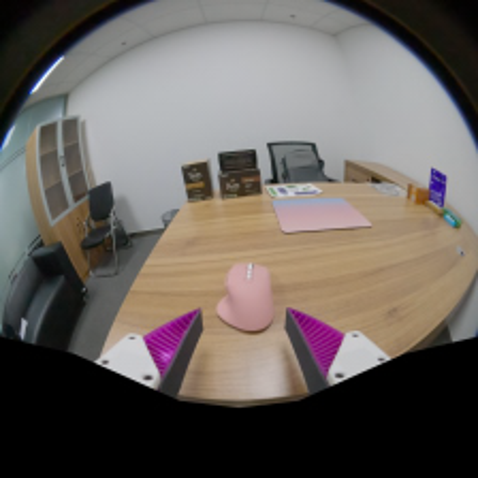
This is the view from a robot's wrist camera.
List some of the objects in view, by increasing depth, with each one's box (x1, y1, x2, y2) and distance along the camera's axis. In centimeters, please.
- pink computer mouse: [218, 262, 273, 331]; 23.3 cm
- pink mouse pad: [273, 198, 371, 233]; 50.4 cm
- black box: [218, 149, 256, 173]; 61.7 cm
- black box: [181, 160, 213, 203]; 64.2 cm
- black box: [218, 169, 262, 198]; 64.9 cm
- white paper: [371, 181, 405, 196]; 68.9 cm
- white paper: [267, 184, 322, 198]; 69.8 cm
- wooden cabinet: [344, 160, 423, 190]; 125.8 cm
- black office chair: [267, 141, 337, 184]; 126.8 cm
- black office chair: [81, 181, 132, 277]; 157.3 cm
- trash can: [162, 209, 179, 228]; 191.7 cm

